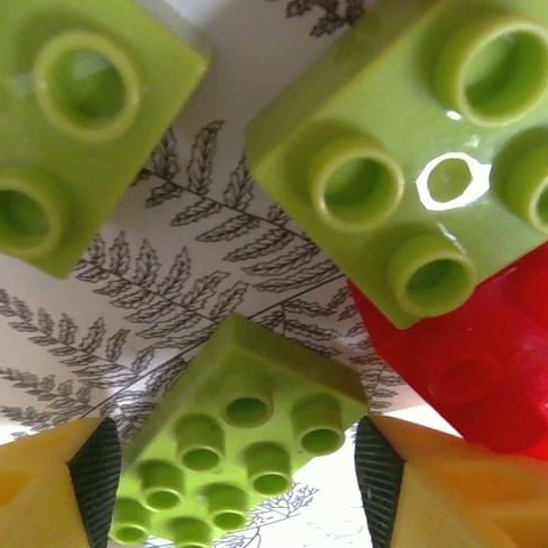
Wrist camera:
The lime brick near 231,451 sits 9 cm from the camera.
